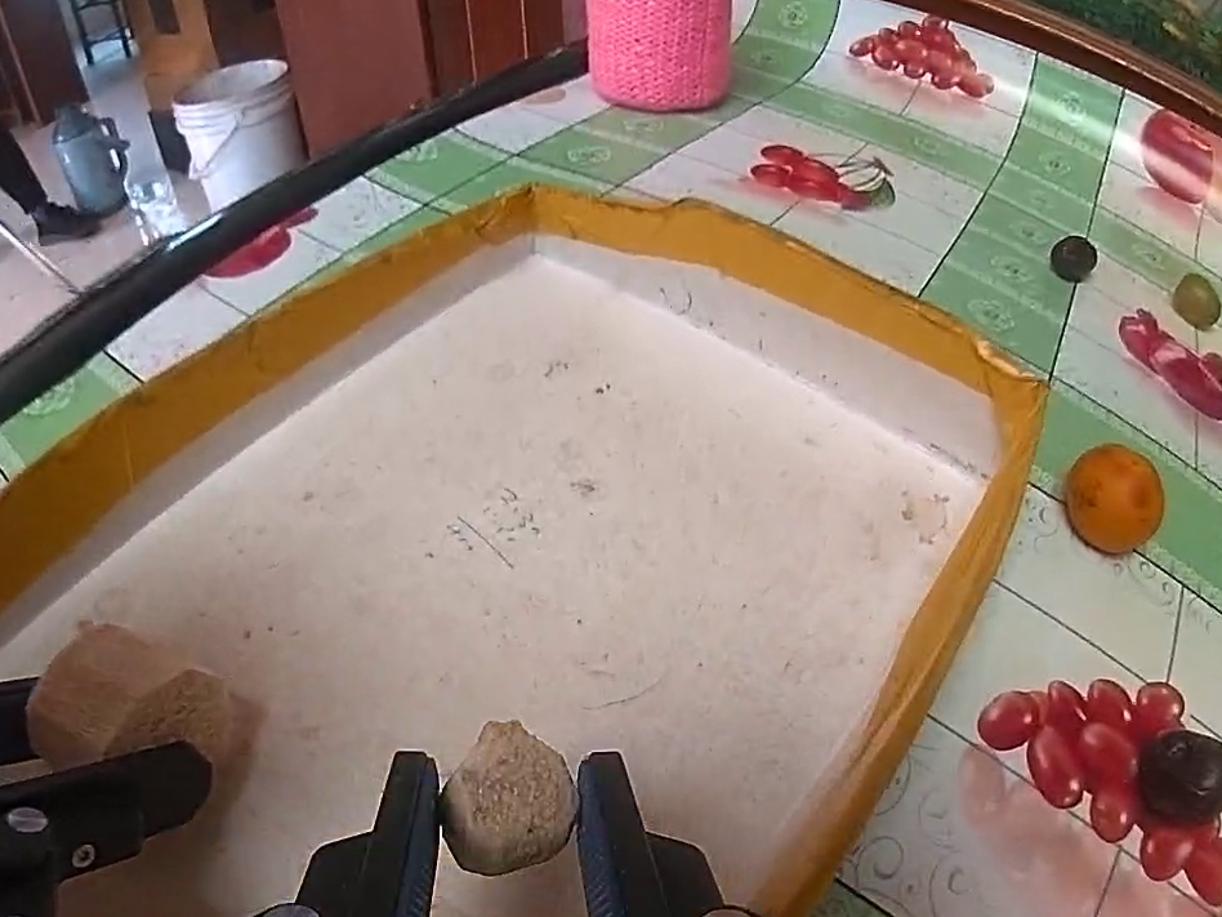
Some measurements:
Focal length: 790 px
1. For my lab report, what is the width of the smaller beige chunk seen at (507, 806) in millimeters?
approx. 20 mm
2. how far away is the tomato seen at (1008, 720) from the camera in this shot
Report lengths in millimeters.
approx. 161 mm
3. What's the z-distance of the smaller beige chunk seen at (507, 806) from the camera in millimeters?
approx. 114 mm
